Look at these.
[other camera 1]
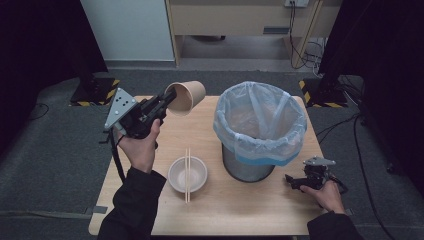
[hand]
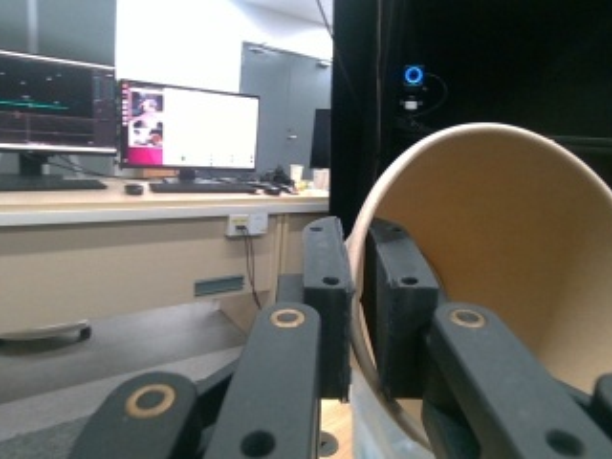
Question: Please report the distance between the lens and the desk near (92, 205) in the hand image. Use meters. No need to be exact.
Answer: 1.3 meters

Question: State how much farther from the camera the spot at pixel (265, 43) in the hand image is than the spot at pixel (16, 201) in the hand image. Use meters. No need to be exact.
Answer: 3.2 meters

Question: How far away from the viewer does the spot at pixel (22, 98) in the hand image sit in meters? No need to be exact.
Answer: 1.5 meters

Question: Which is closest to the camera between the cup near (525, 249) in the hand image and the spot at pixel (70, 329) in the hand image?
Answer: the cup near (525, 249) in the hand image

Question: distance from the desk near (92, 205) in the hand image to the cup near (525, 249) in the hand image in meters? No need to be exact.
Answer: 1.4 meters

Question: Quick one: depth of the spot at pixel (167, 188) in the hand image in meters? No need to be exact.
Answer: 1.7 meters

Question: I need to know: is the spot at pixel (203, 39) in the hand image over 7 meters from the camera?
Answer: nope

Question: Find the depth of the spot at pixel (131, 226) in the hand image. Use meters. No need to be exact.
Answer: 1.4 meters

